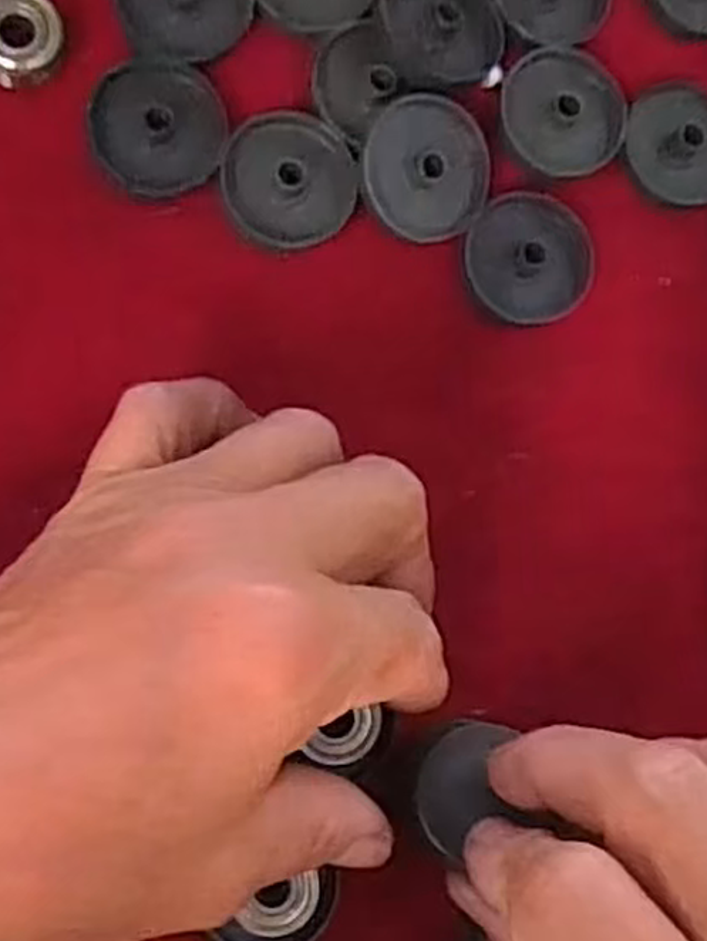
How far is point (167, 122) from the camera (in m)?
0.240
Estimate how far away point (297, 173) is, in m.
0.243
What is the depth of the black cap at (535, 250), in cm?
25.4
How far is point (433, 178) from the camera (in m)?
0.246
